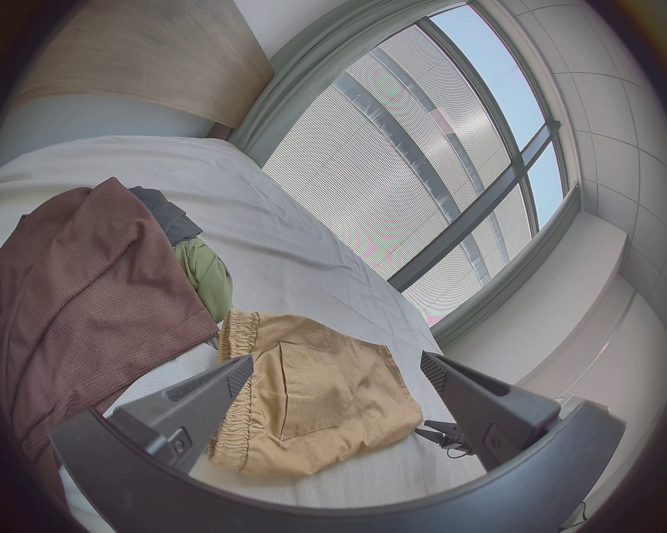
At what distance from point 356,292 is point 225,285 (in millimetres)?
536

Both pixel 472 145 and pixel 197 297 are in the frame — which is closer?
pixel 197 297

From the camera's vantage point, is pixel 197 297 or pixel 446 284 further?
pixel 446 284

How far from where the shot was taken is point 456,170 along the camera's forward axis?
109.9cm

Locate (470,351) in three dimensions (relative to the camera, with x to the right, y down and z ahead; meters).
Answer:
(1.465, 0.904, 1.521)

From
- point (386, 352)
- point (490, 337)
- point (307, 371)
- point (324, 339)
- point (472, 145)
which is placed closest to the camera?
point (307, 371)

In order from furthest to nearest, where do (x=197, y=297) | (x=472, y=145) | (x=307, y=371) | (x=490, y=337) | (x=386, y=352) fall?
(x=490, y=337), (x=472, y=145), (x=386, y=352), (x=307, y=371), (x=197, y=297)

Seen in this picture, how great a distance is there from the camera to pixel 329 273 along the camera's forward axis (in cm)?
62.2

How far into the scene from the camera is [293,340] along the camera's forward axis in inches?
9.57

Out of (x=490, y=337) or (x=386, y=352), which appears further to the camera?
(x=490, y=337)

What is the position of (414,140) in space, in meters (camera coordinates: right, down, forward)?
(0.552, -0.856, 0.992)

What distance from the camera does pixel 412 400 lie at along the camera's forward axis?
0.395 meters

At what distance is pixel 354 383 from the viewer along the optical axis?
0.292 m

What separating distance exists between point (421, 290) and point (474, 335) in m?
0.948

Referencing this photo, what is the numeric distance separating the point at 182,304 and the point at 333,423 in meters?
0.258

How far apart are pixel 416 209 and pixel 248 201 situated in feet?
3.815

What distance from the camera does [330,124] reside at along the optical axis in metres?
0.920

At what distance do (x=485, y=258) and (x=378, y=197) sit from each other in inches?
47.54

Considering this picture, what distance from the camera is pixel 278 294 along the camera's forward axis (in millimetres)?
359

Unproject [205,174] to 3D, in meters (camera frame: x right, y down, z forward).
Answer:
(-0.378, -0.274, 0.429)

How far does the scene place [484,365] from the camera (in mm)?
1331

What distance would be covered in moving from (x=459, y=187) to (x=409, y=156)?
0.503 meters

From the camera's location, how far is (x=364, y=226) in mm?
1264
